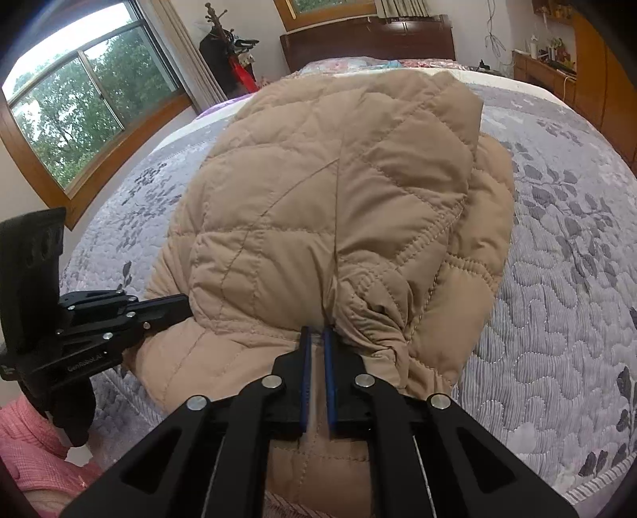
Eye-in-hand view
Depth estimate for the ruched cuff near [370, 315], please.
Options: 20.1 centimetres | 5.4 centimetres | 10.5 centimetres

10.5 centimetres

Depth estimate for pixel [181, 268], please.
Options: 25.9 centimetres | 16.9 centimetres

16.9 centimetres

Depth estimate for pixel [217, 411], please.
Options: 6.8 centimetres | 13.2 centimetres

6.8 centimetres

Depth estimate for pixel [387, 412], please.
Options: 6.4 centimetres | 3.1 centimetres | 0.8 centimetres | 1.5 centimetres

6.4 centimetres

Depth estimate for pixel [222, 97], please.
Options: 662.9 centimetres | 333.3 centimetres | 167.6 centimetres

167.6 centimetres

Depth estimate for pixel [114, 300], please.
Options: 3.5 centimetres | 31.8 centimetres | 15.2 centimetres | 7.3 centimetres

15.2 centimetres

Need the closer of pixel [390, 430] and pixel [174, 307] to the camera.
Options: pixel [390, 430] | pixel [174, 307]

pixel [390, 430]

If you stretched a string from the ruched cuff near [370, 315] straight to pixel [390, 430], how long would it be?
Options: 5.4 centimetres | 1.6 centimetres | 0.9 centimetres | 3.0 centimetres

5.4 centimetres

